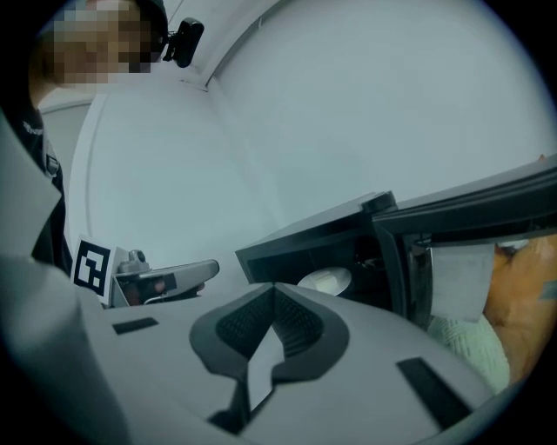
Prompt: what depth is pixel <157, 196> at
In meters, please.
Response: Depth: 0.518 m.

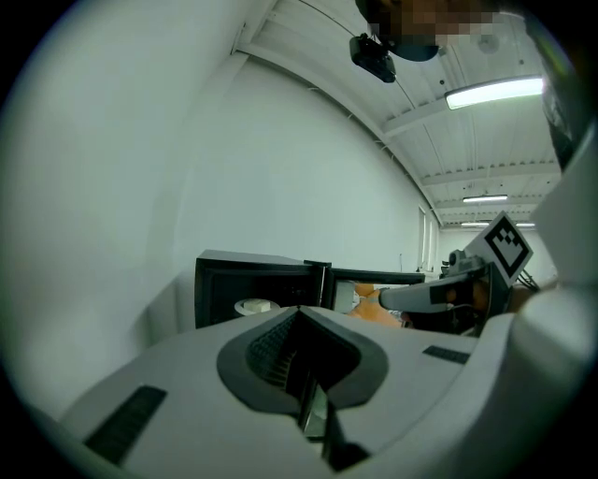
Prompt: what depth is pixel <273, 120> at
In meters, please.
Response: Depth: 0.894 m.

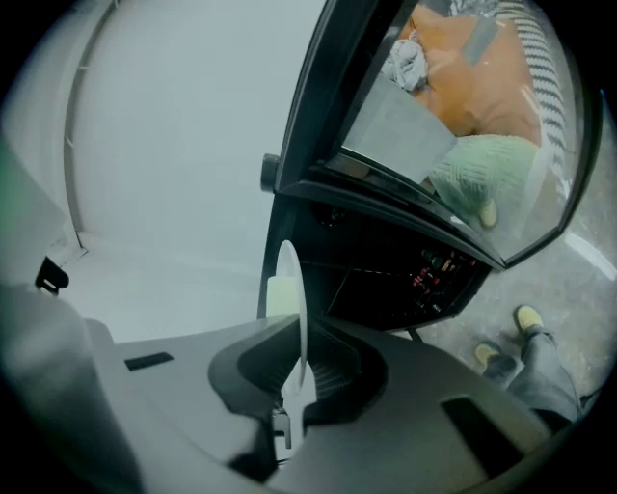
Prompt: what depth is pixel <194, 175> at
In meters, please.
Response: Depth: 0.526 m.

